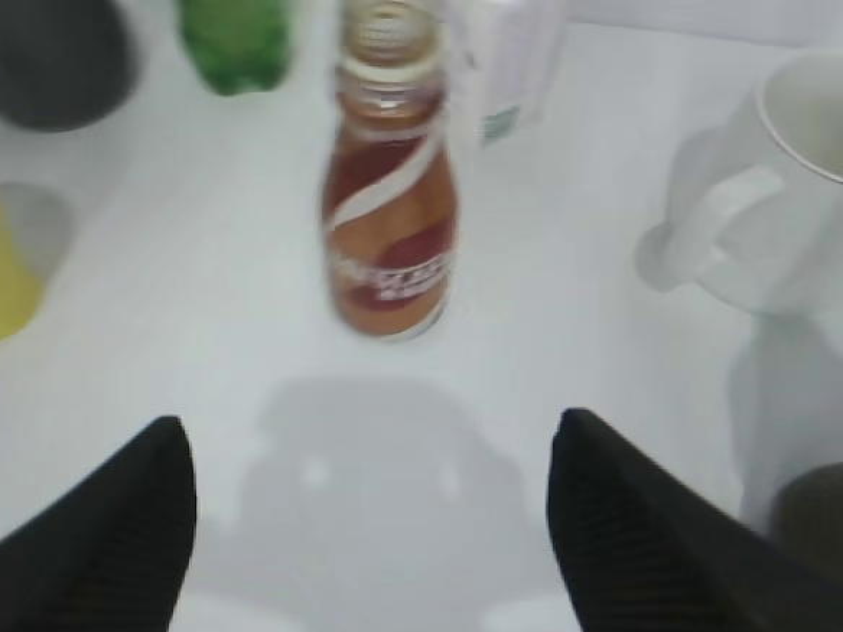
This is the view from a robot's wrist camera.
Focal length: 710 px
1. How far does the bottle at 389,194 sit to either side of the jaws in cm? Leave out the unit. Use signs: + is right.
+0.6
2. What's the distance from my viewpoint to the bottle at 389,194 in cm? Leave out the unit.
23.0
